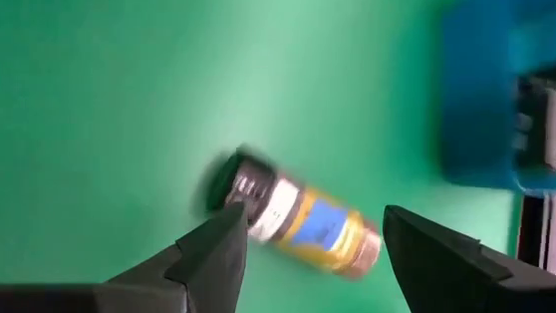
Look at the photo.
| greater camera distance (the point at (260, 27), the point at (157, 94)) | the point at (260, 27) |
| the point at (70, 132) depth (from camera) | 7.0 inches |
| the point at (412, 133) camera depth | 10.8 inches |
